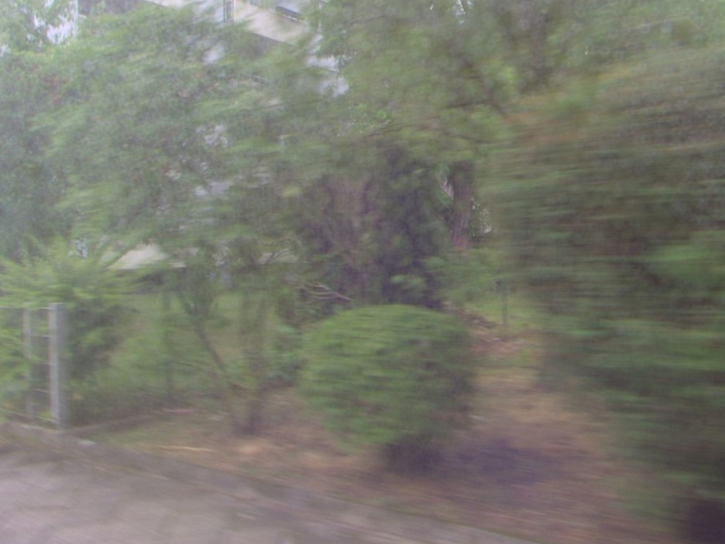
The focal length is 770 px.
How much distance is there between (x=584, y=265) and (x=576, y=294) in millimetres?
184

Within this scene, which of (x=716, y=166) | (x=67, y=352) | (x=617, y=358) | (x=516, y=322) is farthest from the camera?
(x=516, y=322)

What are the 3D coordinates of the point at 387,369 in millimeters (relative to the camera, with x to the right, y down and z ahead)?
(155, 569, 4653)

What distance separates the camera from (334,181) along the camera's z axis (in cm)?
459

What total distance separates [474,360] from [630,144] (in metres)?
2.02

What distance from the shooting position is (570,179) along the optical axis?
9.06ft

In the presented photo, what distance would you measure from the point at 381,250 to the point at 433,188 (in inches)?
41.0

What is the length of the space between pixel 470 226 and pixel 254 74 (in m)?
18.3

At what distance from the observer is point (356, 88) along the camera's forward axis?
5.86 m

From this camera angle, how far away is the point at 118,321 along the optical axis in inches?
243

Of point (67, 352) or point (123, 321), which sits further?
point (123, 321)

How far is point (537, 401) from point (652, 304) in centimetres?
336

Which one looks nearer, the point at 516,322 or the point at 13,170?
the point at 13,170

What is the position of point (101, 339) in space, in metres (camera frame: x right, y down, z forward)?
(-1.98, 0.49, 5.94)

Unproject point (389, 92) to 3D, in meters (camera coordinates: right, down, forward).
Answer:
(0.20, -1.28, 5.68)

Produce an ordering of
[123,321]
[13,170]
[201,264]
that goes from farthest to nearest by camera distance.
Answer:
[13,170]
[123,321]
[201,264]

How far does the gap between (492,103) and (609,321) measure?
3.58 metres

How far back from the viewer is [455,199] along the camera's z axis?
22.4 meters

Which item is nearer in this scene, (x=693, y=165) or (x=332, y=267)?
(x=693, y=165)

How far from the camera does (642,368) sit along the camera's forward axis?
2.62 metres

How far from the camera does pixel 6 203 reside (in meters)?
9.37

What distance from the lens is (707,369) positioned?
8.18 ft

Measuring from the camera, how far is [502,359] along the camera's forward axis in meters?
9.17
